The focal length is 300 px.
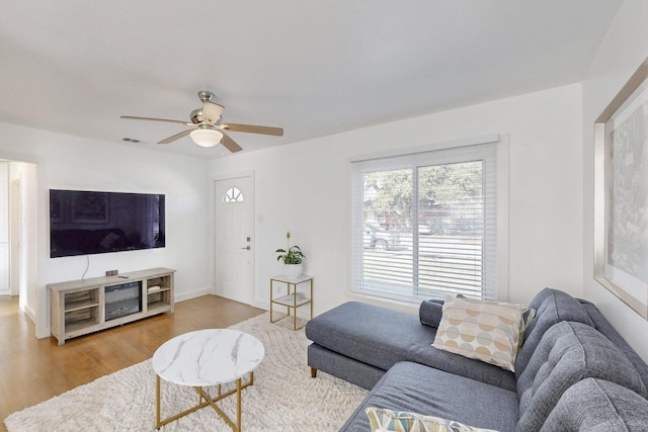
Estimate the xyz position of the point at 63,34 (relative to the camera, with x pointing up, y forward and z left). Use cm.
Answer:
(100, 163, 143)

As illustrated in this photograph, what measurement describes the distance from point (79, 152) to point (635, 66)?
5.00 metres

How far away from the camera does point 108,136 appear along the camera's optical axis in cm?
364

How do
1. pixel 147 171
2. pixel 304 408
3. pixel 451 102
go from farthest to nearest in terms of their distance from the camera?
pixel 147 171, pixel 451 102, pixel 304 408

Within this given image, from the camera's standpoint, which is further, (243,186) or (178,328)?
(243,186)

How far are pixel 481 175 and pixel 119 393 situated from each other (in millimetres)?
3503

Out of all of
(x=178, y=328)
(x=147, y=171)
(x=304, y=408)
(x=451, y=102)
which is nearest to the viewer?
(x=304, y=408)

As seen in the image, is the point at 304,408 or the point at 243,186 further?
the point at 243,186

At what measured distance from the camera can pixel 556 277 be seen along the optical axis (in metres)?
2.37

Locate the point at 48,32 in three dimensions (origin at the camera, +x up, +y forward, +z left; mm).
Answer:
(994, 1606, 1497)

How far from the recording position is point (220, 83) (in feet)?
7.33

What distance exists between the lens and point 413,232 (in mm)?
3076

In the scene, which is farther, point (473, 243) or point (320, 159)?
point (320, 159)

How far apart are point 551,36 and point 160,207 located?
4.72m

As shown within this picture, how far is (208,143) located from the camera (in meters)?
2.30

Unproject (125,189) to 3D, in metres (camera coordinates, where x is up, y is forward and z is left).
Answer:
(0.37, 4.11, 2.76)

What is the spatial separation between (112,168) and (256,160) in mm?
1900

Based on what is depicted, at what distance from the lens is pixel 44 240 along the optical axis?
133 inches

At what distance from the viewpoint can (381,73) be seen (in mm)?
2109

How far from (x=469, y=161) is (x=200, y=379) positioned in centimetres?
272

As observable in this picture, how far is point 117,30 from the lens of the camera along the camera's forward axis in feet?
5.26

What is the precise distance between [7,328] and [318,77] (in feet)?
15.3

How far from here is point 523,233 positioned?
2496 mm
